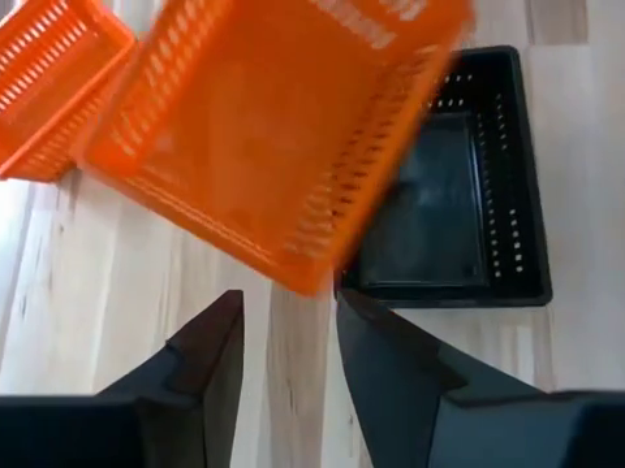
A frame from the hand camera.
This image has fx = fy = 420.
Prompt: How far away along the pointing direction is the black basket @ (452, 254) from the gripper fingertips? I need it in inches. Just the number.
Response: 6.9

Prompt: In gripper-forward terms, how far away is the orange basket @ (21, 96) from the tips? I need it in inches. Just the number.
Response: 12.6

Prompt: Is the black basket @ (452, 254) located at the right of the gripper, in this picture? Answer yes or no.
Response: Yes.

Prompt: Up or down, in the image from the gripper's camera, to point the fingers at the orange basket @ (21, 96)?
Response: up

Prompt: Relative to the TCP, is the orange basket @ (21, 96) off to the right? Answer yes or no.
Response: No.

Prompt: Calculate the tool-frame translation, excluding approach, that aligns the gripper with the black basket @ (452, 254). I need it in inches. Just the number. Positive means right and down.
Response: 4.9, 2.2

